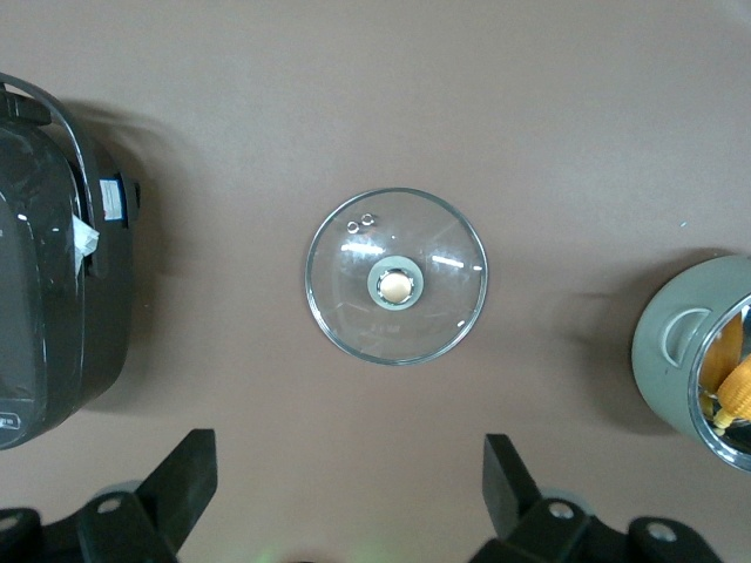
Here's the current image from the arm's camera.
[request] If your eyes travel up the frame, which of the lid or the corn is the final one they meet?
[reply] the lid
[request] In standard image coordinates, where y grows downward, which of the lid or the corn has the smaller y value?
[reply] the lid
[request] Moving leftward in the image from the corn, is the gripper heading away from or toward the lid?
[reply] toward
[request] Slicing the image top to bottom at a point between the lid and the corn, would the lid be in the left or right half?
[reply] left
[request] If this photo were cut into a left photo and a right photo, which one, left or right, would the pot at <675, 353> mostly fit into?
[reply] right
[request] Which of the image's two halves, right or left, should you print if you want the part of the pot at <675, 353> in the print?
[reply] right
